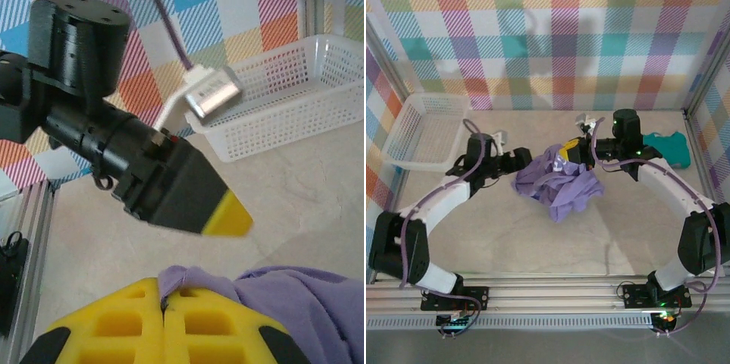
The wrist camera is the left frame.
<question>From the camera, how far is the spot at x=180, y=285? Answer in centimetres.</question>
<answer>~8.3 centimetres.</answer>
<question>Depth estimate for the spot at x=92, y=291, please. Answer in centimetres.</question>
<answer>~44.8 centimetres.</answer>
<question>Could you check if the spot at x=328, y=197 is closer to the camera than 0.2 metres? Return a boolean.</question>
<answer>False</answer>
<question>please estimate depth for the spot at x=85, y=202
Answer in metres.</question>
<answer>~0.628 metres.</answer>
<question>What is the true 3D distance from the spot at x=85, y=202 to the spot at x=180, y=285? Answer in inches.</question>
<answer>~23.0 inches.</answer>
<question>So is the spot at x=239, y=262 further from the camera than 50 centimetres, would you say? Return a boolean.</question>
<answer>False</answer>
